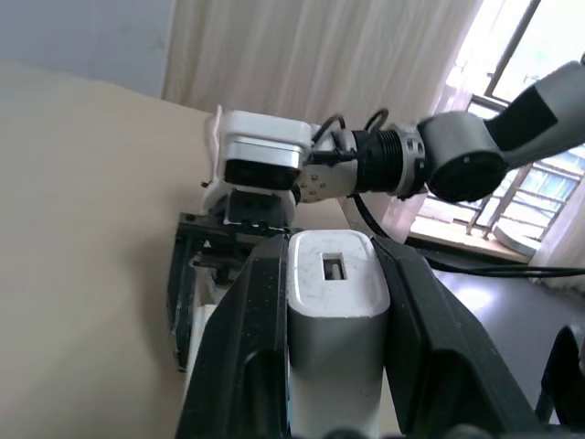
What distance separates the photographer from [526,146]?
29.6cm

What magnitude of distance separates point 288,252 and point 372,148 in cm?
23.9

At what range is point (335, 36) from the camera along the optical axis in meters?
1.309

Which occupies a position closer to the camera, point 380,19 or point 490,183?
point 490,183

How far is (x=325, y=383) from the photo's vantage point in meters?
0.079

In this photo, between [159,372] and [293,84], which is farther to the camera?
[293,84]

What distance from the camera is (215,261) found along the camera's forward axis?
22.2cm

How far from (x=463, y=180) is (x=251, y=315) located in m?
0.283

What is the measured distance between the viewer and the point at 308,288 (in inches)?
3.03

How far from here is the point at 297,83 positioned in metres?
1.383

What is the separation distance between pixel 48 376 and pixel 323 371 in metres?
0.149

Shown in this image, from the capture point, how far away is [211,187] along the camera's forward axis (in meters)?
0.242

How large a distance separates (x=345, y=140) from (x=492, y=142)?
11.9cm

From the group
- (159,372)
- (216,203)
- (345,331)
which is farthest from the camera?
(216,203)

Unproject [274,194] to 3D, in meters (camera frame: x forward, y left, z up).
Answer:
(0.235, 0.012, 0.017)

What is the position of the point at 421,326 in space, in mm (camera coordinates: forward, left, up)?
(61, -22, -18)

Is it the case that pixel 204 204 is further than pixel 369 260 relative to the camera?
Yes

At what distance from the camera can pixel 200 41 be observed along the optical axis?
1.303 metres

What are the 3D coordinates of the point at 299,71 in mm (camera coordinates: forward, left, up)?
(1358, -24, 563)

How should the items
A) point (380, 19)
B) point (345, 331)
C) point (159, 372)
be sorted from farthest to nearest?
point (380, 19) > point (159, 372) > point (345, 331)

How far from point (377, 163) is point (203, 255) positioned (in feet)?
0.558

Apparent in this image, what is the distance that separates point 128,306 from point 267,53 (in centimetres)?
130.7

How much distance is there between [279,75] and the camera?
1.365 metres
